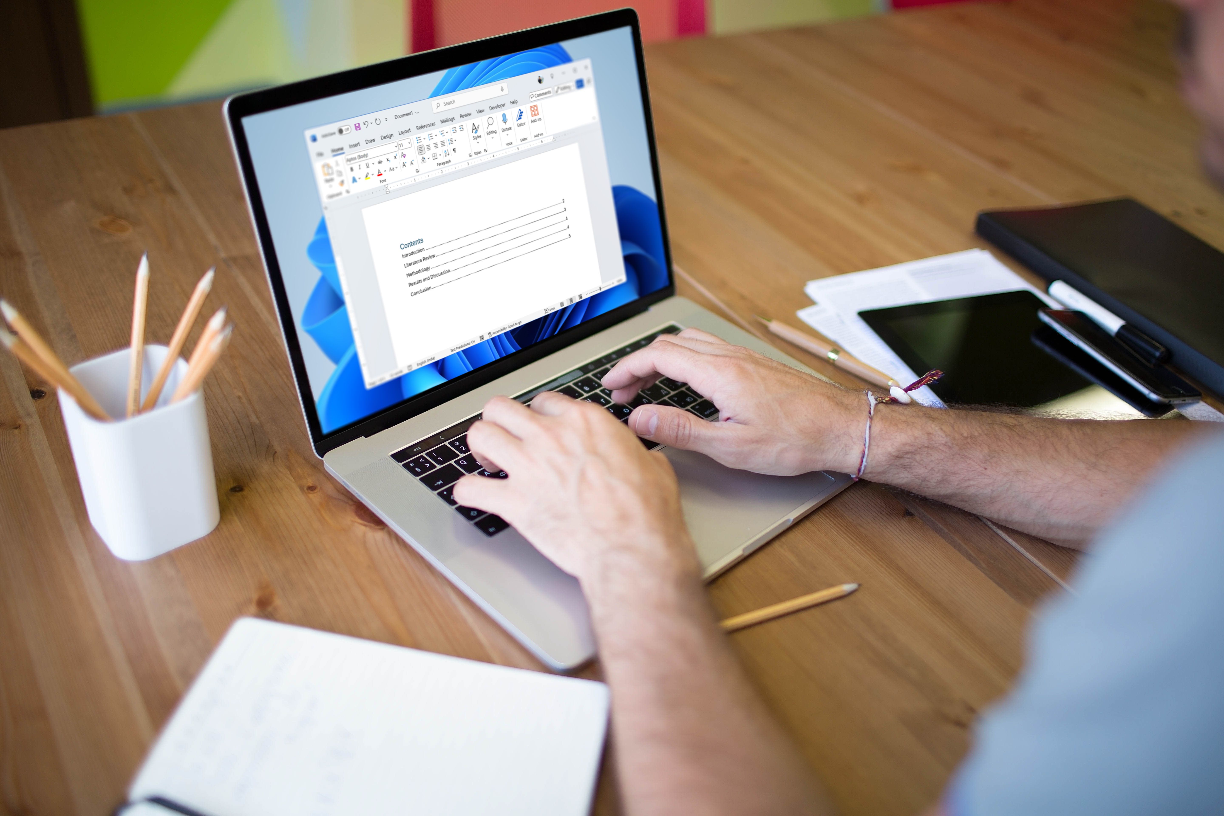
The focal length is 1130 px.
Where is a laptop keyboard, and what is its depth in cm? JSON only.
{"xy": [574, 384], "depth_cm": 75.5}
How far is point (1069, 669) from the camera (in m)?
0.471
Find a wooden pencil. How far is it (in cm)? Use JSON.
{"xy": [138, 335], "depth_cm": 60.3}
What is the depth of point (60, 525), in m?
0.647
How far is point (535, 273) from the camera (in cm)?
74.7
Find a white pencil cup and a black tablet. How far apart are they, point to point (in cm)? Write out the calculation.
White pencil cup: pixel (142, 460), depth ≈ 58.7 cm
Black tablet: pixel (978, 349), depth ≈ 84.3 cm
Difference across the image ≈ 52.2 cm
Depth difference = 84.3 − 58.7 = 25.6 cm
Straight-line distance = √(difference across the image² + depth difference²) = √(52.2² + 25.6²) = 58.1 cm
